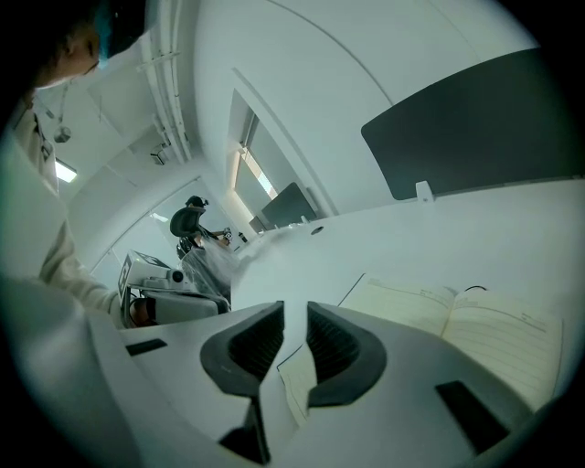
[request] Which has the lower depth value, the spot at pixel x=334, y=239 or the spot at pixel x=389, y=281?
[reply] The spot at pixel x=389, y=281.
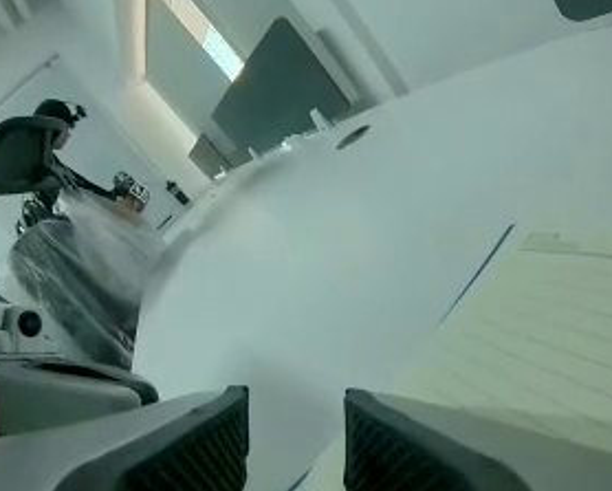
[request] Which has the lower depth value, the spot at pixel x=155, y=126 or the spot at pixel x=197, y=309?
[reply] The spot at pixel x=197, y=309.
